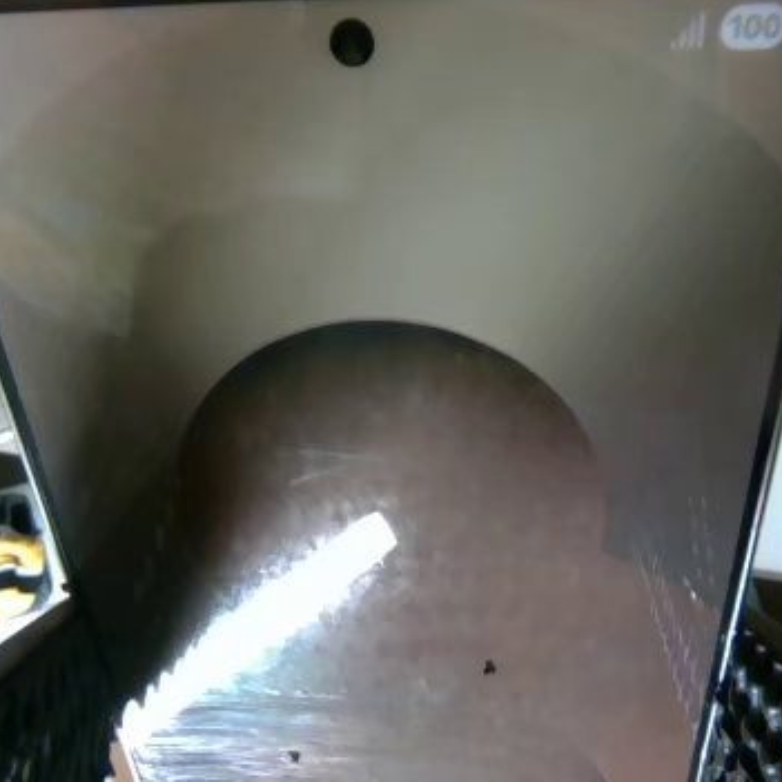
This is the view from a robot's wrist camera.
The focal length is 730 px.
### Shift the hand to face the phone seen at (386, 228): how much over and up or down? Say it as you would aloud.
Left zero inches, then up two inches

